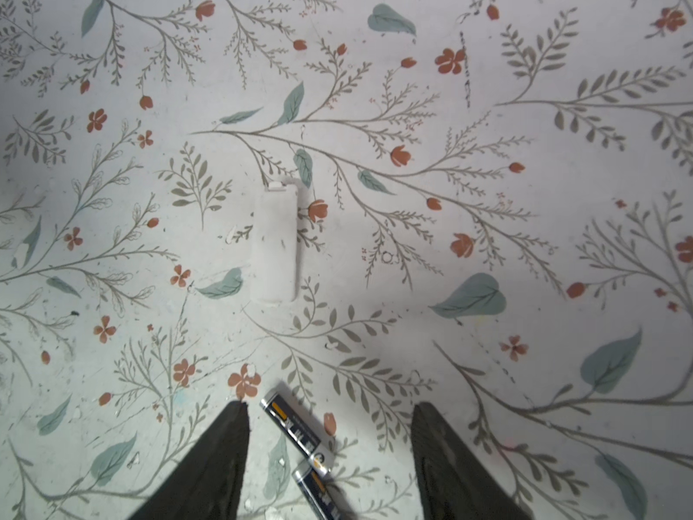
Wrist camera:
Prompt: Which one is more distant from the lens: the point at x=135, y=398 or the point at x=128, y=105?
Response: The point at x=128, y=105

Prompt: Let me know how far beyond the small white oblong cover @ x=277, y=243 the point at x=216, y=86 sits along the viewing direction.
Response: About 31 millimeters

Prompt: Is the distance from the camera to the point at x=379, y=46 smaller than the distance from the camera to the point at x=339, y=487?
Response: No

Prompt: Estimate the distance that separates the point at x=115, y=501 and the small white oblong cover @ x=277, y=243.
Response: About 153 millimeters

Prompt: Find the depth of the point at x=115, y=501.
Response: About 148 millimeters

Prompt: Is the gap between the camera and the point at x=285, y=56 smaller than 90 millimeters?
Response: No

